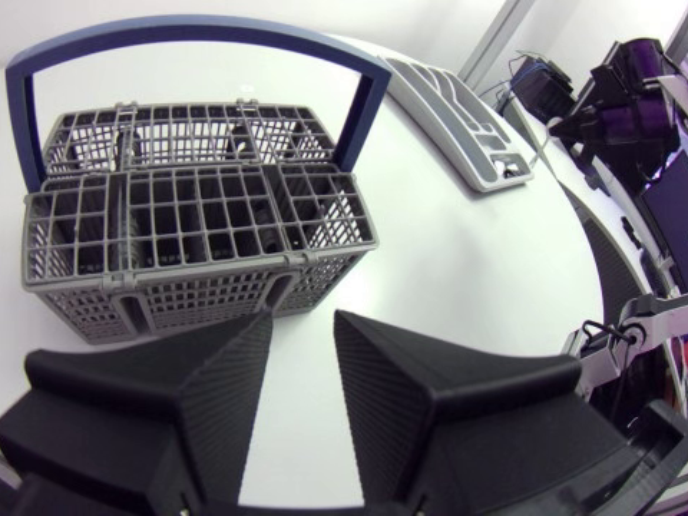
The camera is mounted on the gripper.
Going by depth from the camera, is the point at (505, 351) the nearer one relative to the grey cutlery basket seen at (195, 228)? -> no
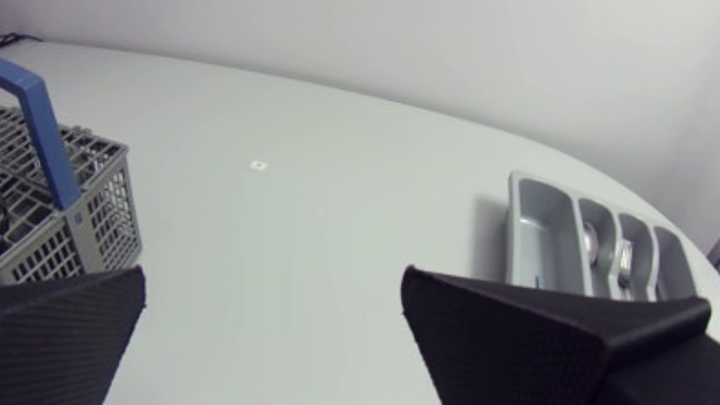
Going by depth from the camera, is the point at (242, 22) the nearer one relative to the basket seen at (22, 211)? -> no
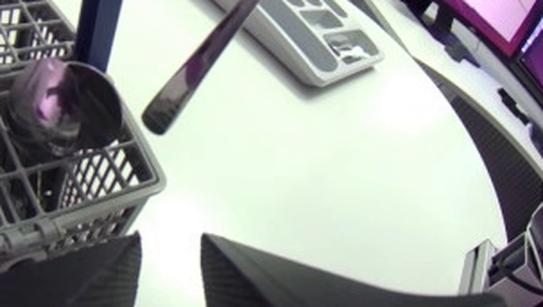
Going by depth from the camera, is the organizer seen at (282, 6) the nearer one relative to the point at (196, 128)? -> no
